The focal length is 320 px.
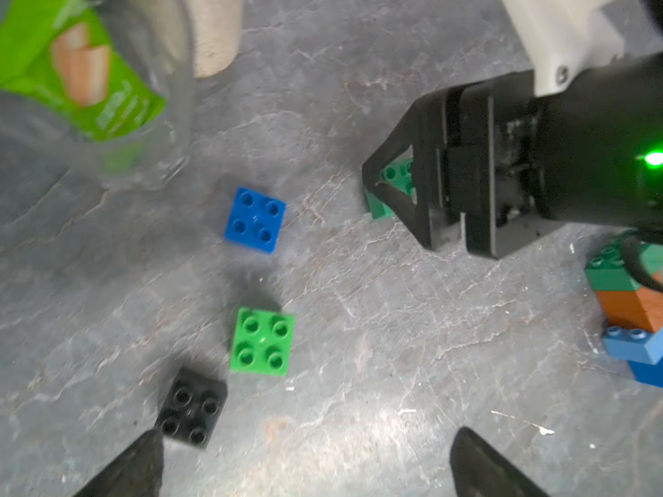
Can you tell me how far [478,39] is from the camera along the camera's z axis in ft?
0.948

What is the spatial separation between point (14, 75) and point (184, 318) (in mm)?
133

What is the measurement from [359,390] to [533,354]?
0.525ft

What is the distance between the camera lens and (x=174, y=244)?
19.3 cm

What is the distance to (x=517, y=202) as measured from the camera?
140mm

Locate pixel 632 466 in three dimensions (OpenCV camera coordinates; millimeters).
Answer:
(276, 189, 310)

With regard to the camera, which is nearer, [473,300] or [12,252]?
[12,252]

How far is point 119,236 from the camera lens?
0.183 meters

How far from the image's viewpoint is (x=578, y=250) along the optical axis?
308 millimetres

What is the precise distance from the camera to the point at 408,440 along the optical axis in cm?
23.6

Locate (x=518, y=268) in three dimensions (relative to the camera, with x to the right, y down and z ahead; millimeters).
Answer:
(157, 16, 284)

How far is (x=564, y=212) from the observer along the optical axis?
137 mm

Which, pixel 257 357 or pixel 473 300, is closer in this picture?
pixel 257 357

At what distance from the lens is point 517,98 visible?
12.9cm

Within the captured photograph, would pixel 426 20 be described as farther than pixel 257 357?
Yes

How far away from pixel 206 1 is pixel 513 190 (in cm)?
16.1

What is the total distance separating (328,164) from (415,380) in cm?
16.4

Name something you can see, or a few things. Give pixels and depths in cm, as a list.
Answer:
- black brick (192, 407): 17.1 cm
